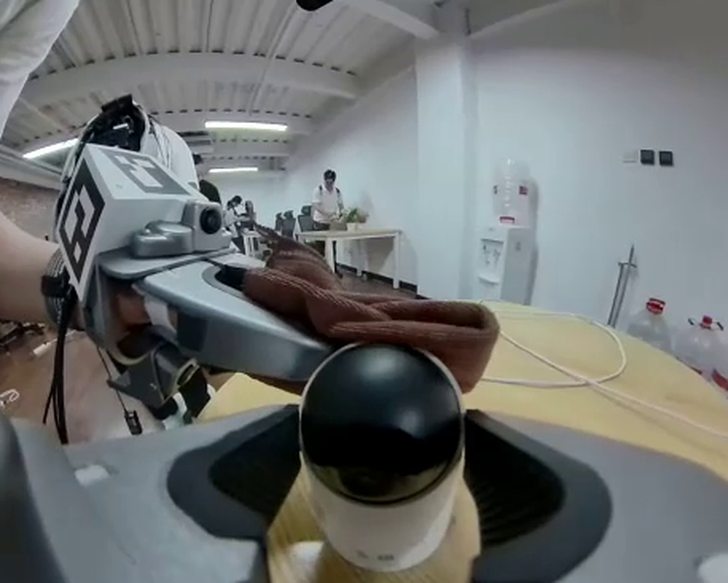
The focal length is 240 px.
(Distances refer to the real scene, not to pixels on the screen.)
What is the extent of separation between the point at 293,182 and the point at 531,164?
504.2 cm

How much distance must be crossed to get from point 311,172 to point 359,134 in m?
1.70

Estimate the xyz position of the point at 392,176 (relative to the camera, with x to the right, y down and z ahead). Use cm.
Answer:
(32.0, -133.3, 263.6)

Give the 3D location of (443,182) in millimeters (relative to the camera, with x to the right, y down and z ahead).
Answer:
(649, -906, 1848)

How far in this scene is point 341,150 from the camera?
3.42 meters

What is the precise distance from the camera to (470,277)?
6.336ft

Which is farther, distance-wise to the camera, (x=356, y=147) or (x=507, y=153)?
(x=356, y=147)

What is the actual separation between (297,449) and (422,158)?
7.610ft

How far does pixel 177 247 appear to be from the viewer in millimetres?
124

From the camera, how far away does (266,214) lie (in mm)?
5551

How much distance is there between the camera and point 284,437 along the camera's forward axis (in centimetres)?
9.5

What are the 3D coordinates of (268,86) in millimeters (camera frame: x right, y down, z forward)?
(-1414, -2952, 2814)

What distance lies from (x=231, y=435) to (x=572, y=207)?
6.205 feet

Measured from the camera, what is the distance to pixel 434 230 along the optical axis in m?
2.03

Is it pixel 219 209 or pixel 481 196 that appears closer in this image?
pixel 219 209

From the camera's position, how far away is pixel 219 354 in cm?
10.2

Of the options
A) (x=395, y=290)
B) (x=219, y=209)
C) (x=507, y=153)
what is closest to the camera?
(x=219, y=209)

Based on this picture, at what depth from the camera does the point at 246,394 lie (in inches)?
8.70

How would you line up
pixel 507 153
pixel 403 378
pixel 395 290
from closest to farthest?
1. pixel 403 378
2. pixel 507 153
3. pixel 395 290

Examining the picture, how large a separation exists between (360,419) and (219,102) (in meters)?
4.81

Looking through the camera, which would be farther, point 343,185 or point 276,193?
point 276,193

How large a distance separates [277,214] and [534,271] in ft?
18.20

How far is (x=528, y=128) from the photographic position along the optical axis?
1305mm
